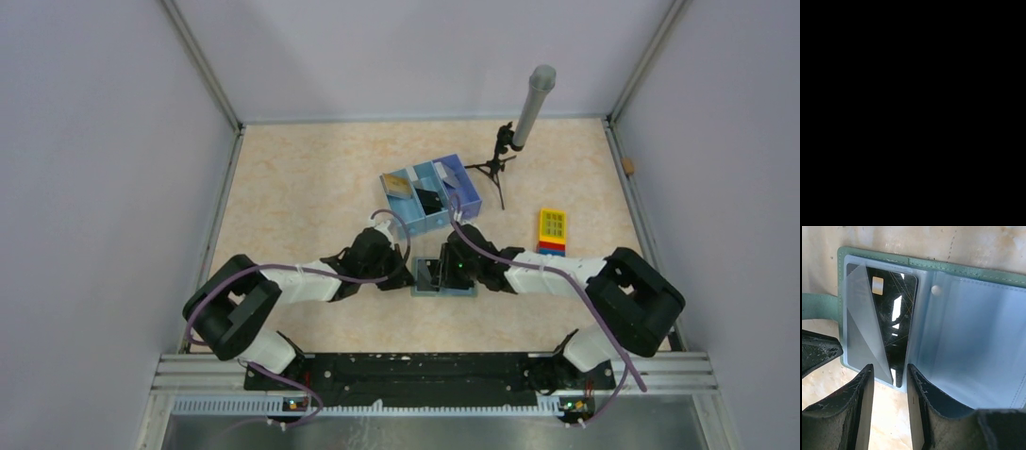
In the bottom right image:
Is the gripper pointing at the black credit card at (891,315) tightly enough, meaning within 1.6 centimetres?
No
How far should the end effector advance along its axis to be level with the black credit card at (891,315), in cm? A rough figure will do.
2 centimetres
